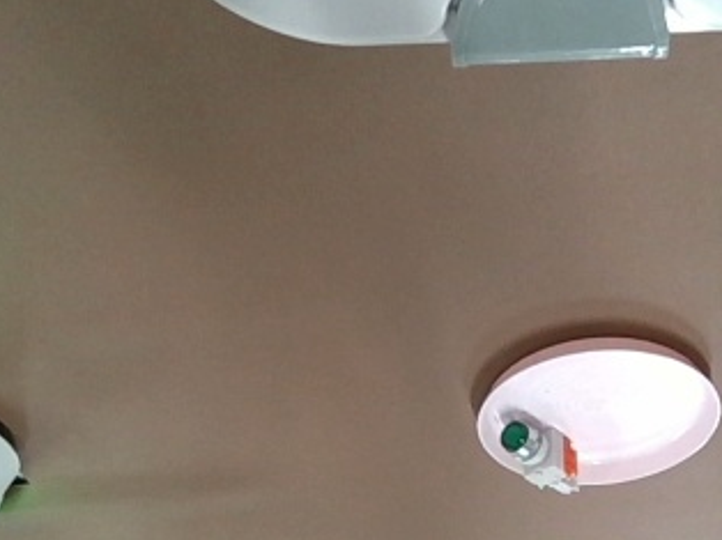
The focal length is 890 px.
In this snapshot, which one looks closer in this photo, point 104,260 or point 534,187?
point 534,187

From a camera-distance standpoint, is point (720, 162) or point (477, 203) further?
point (477, 203)

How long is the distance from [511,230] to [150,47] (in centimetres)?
21.8

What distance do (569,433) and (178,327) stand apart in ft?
0.978

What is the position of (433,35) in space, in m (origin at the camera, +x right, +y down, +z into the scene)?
(0.022, -0.068, 0.266)

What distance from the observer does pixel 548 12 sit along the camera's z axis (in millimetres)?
251

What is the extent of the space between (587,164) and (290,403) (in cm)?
30.8

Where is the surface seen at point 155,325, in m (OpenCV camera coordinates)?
(-0.134, 0.038, 0.623)

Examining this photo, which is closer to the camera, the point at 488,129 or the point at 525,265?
the point at 488,129

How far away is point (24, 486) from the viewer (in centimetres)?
80.3

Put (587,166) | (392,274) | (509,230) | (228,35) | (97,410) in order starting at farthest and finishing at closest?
(97,410), (392,274), (509,230), (587,166), (228,35)

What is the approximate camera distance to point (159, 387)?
679 mm

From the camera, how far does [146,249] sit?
22.44 inches

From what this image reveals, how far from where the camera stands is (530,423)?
66.0 centimetres

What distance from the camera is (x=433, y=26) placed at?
26.2 cm

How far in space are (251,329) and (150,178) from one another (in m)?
0.137

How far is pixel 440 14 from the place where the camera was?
0.259 metres

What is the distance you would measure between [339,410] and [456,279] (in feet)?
0.568

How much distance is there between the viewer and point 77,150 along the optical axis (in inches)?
20.37

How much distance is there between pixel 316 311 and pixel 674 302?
9.32 inches

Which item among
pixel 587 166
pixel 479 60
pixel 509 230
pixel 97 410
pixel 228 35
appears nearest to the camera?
pixel 479 60

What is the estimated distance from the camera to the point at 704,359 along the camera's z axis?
1.984 ft

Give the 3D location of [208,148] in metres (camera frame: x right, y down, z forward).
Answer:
(-0.080, -0.065, 0.507)
